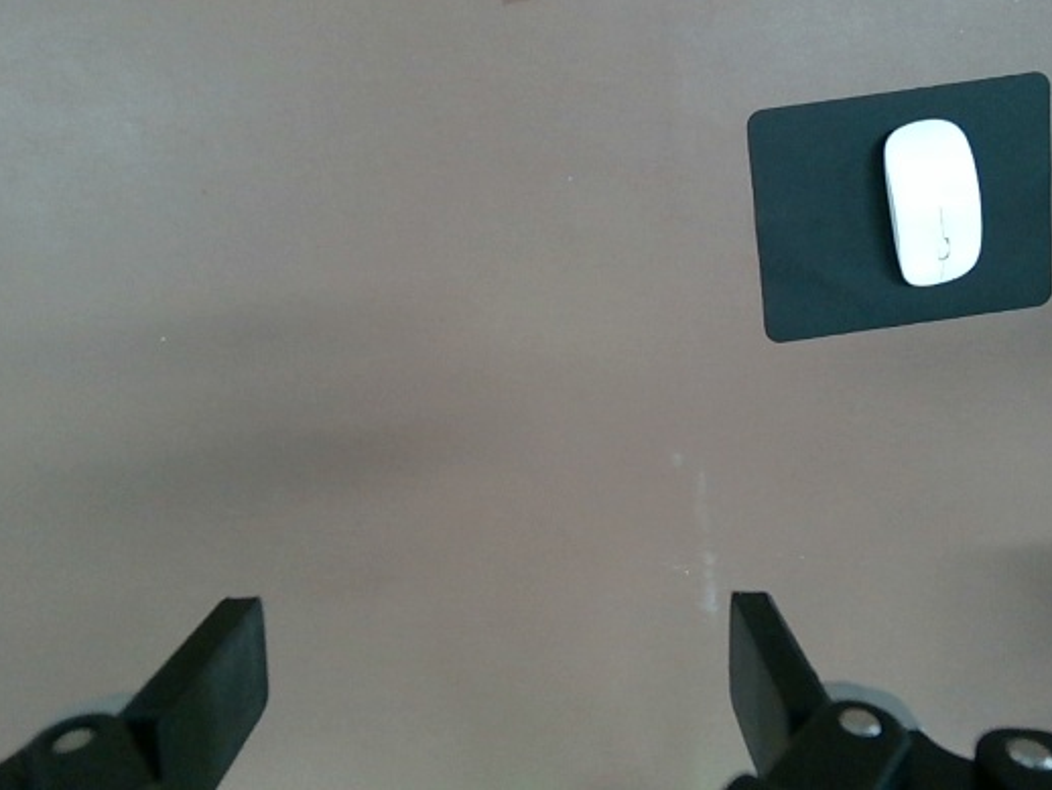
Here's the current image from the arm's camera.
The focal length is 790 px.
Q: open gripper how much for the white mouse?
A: The true width of the white mouse is 6.1 cm.
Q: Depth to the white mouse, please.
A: The range from the camera to the white mouse is 52.5 cm.
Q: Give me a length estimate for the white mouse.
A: The estimated length of the white mouse is 11.0 cm.
